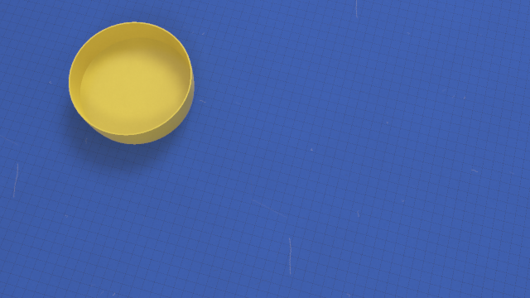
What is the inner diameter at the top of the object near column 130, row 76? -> 10.9 centimetres.
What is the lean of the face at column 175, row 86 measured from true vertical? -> 90 deg.
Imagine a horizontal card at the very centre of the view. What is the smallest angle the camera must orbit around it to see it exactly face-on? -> 17 deg.
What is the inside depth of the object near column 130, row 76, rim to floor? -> 2.6 centimetres.
